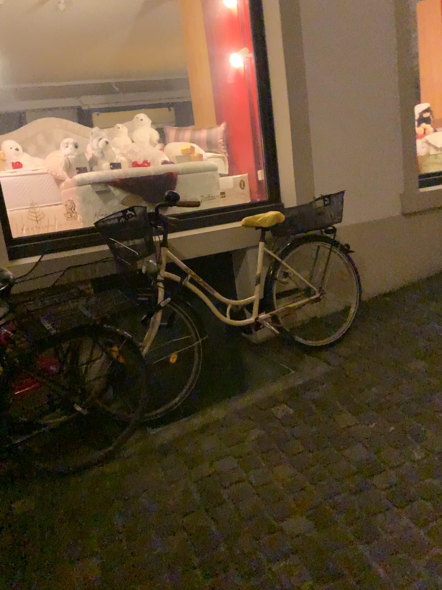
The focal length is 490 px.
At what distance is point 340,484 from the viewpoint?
189cm

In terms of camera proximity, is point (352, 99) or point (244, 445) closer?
point (244, 445)

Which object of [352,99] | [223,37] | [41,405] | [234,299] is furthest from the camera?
[223,37]

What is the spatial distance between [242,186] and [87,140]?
3.56 feet

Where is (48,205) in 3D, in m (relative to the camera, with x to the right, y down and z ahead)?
(-0.99, -0.48, 2.81)

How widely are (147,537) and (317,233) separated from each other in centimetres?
197

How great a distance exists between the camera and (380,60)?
345cm

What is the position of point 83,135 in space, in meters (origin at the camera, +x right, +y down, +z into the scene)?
(-0.81, -0.90, 2.87)

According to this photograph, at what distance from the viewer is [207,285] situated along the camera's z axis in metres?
3.06

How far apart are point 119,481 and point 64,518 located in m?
0.26

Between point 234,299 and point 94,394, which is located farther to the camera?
point 234,299

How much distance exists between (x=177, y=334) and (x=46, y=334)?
1.19 metres

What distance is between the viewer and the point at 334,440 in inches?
85.2

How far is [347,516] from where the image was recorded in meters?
1.73

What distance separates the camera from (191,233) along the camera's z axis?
296cm

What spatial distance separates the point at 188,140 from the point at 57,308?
66.6 inches

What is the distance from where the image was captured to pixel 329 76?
10.8ft

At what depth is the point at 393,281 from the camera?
3.84 metres

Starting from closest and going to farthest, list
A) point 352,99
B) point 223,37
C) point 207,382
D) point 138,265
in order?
point 138,265 → point 207,382 → point 352,99 → point 223,37

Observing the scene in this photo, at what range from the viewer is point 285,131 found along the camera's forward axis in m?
3.22

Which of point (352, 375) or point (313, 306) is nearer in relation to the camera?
point (352, 375)

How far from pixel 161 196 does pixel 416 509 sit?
2241 millimetres

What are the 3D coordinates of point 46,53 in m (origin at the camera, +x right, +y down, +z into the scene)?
(-0.96, -1.30, 2.68)
